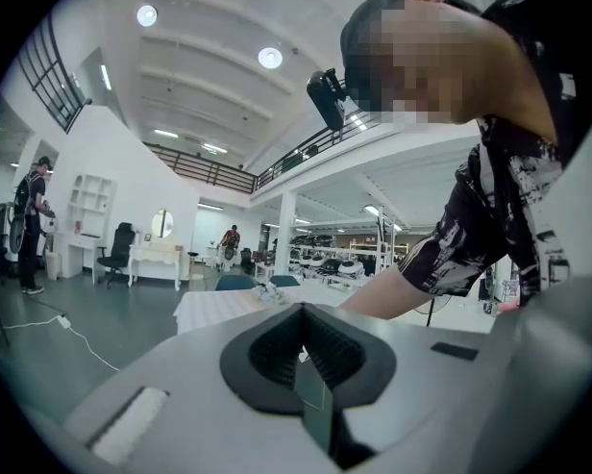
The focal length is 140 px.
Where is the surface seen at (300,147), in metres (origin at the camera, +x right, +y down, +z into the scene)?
(0.110, -2.384, 3.482)

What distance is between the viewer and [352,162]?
1958 millimetres

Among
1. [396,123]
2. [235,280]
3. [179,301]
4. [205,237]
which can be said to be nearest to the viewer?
[235,280]

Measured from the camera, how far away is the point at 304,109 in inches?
138.01

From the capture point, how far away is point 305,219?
20.762ft

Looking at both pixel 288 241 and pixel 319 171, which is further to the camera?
pixel 288 241

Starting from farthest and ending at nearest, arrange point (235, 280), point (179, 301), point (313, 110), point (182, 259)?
point (313, 110)
point (182, 259)
point (179, 301)
point (235, 280)

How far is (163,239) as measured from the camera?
2.461 meters

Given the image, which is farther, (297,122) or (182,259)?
(297,122)

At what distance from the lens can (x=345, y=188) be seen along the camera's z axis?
343.9cm

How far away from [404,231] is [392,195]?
128.45 inches

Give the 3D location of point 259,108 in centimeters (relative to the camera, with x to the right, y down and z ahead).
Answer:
(-149.9, -512.7, 451.2)

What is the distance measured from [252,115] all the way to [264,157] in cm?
247.7

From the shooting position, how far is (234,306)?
0.785m

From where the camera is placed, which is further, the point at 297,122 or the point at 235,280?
the point at 297,122

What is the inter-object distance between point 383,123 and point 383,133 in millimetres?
195

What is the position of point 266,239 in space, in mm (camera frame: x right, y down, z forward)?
(-1476, 148, 7224)

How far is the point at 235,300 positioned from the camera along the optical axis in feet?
2.866

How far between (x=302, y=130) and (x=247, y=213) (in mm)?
4296

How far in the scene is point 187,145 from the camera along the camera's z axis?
588.6 centimetres

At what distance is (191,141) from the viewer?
5586 mm

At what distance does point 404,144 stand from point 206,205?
606.5 centimetres

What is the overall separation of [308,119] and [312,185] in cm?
387.0
